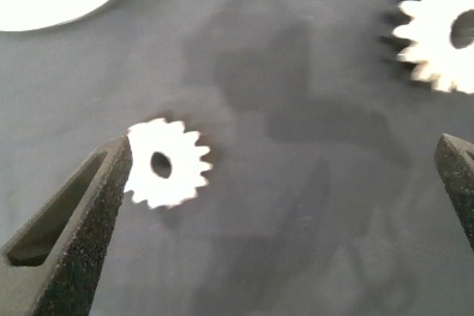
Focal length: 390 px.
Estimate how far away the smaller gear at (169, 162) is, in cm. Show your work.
Real span: about 4.0 cm
Edge pixels: (167, 206), (171, 122)
Apparent span = sqrt((171 - 167)^2 + (206 - 122)^2) = 84 px
Distance from the camera = focal length * real span / apparent span = 390 * 4.0 / 84 = 18.6 cm
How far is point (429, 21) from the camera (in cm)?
15.4
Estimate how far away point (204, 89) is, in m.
0.190
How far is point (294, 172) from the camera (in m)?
0.202
